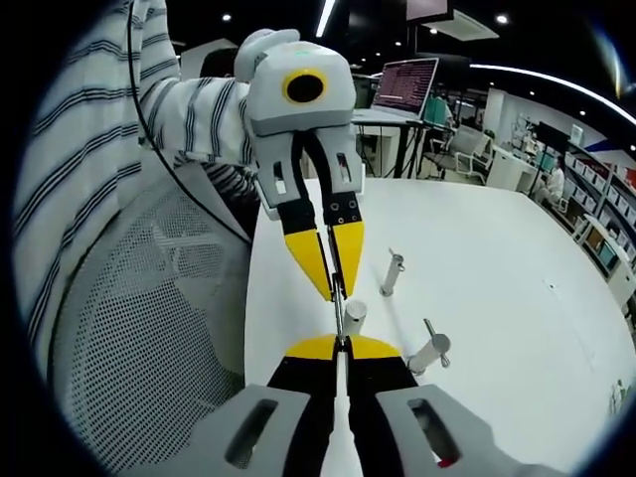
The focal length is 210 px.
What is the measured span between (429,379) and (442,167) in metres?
2.25

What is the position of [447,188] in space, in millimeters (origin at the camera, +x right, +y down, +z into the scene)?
(366, -173, 575)

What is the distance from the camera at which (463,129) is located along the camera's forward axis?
2101 millimetres

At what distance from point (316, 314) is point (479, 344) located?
0.22m

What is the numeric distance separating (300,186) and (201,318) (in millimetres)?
201

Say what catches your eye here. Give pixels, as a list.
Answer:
- mesh chair (150, 329)

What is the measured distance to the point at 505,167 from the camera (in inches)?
87.92

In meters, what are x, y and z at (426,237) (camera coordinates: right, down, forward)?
(0.180, -0.012, 0.369)

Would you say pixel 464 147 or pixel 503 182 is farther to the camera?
pixel 503 182

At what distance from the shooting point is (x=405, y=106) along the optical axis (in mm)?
570

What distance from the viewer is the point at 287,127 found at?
13.5 centimetres

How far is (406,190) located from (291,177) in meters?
0.46

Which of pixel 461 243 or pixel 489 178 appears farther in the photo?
pixel 489 178

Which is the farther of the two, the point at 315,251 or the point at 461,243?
the point at 461,243

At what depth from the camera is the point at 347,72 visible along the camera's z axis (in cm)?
9.8

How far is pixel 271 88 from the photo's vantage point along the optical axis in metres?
0.10

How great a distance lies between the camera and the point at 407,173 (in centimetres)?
188.6

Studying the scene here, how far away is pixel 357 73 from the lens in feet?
14.07
